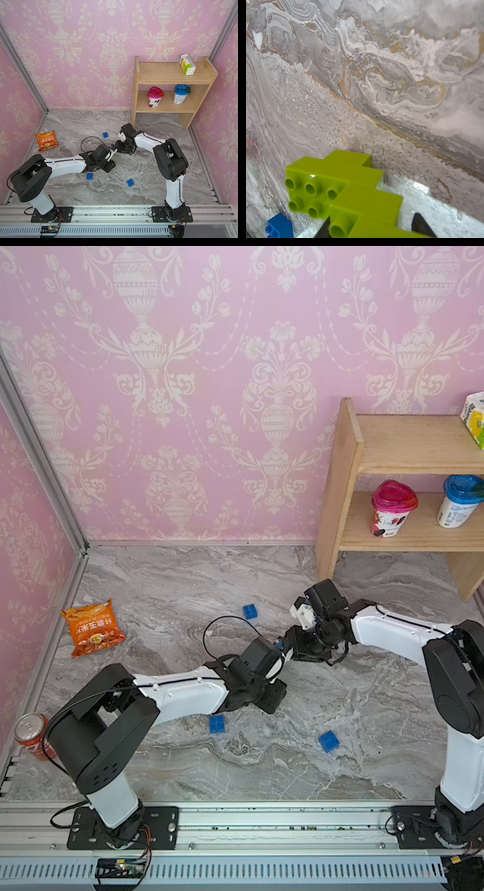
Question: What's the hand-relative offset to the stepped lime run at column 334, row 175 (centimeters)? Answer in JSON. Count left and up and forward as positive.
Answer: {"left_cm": 2.5, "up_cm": 1.9, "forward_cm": 1.7}

